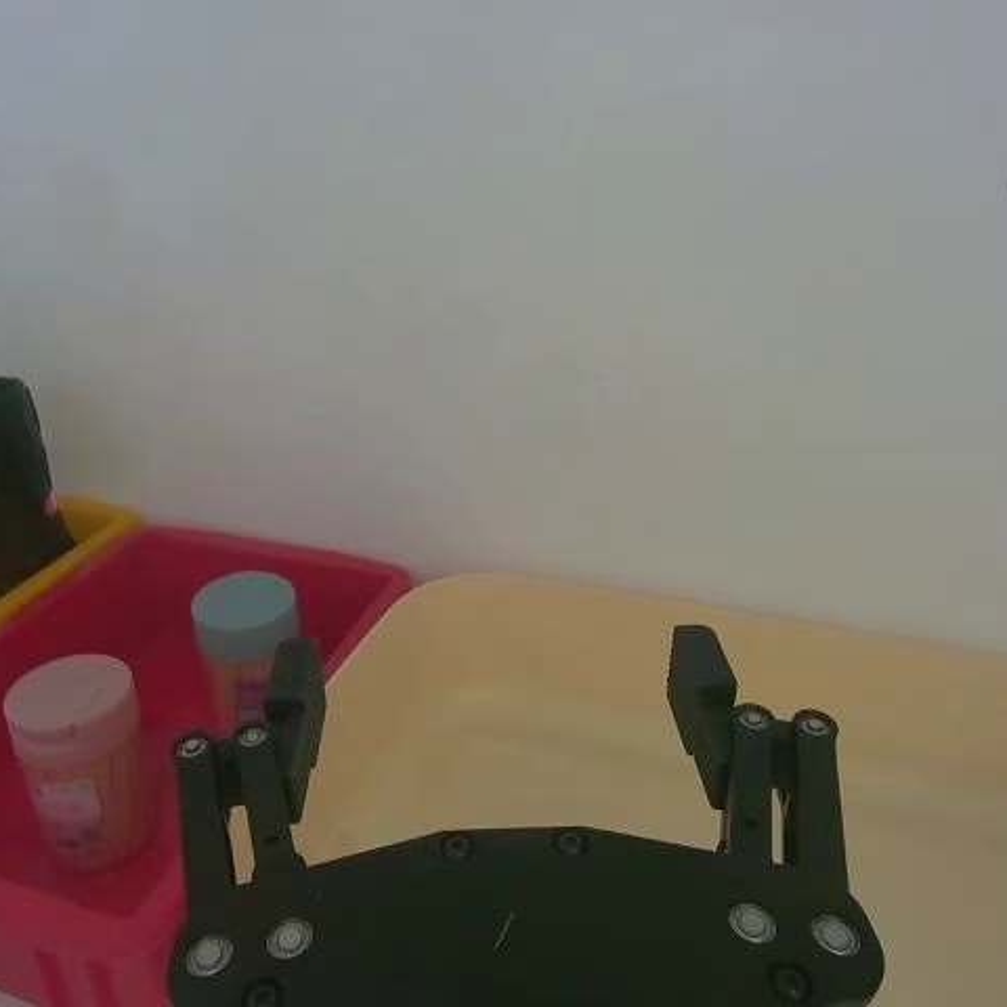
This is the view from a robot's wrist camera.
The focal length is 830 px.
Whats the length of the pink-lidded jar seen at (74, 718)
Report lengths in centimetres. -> 9.0 cm
